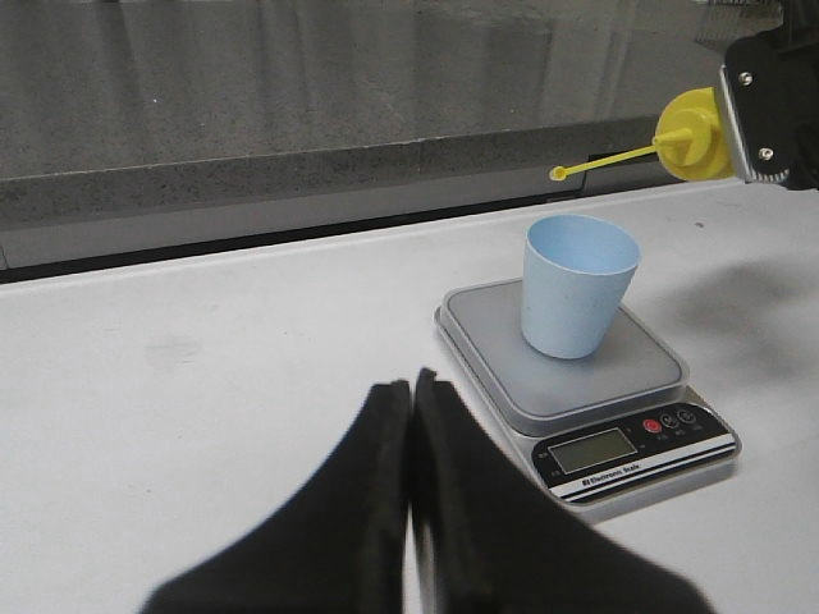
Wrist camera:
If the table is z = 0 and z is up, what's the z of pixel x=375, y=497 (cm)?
26.5 cm
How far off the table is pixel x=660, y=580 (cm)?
27.7 cm
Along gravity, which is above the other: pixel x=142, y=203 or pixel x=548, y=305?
pixel x=548, y=305
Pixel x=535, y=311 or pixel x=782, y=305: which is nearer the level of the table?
pixel x=782, y=305
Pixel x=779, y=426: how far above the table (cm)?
0.0 cm
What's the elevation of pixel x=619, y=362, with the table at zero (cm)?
3.6 cm
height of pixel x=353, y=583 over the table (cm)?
27.6 cm
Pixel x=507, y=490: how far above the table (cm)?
26.5 cm
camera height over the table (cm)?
33.2 cm
